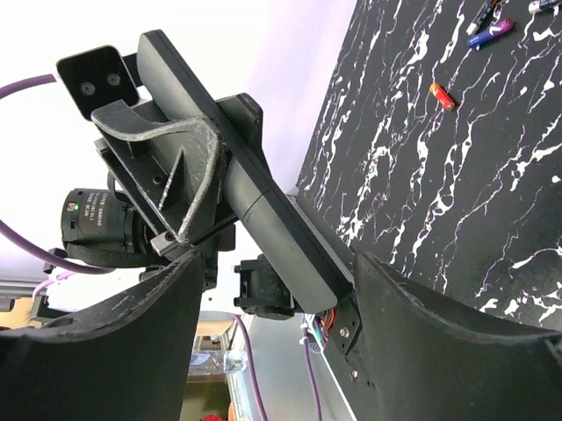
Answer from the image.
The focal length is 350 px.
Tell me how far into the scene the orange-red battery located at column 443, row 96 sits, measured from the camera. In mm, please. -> 383mm
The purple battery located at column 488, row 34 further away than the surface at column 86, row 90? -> yes
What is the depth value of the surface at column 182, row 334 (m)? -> 0.11m
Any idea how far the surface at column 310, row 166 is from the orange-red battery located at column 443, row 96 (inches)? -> 13in
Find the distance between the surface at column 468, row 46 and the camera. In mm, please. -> 364mm
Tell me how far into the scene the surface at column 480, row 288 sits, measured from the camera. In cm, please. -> 32cm
